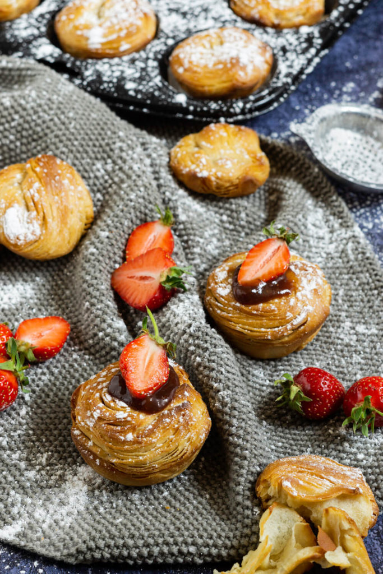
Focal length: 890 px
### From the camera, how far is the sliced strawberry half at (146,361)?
About 505 millimeters

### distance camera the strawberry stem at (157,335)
About 507 millimeters

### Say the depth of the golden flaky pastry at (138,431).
About 499 millimeters

